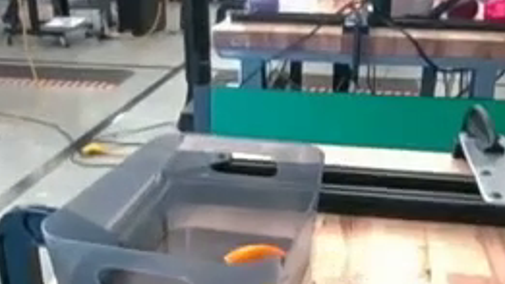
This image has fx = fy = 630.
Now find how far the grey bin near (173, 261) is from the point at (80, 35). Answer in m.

About 5.7 m, straight-line.

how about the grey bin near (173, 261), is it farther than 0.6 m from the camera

no

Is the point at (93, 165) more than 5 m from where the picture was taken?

no

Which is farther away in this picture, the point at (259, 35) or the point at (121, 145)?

It's the point at (121, 145).

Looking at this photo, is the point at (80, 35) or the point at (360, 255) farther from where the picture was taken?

The point at (80, 35), I'd say.

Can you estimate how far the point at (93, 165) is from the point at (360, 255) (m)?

I get 2.8 m.

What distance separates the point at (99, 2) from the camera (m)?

Maybe 5.8 m.

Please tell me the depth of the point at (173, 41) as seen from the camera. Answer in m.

The point at (173, 41) sits about 5.6 m away.

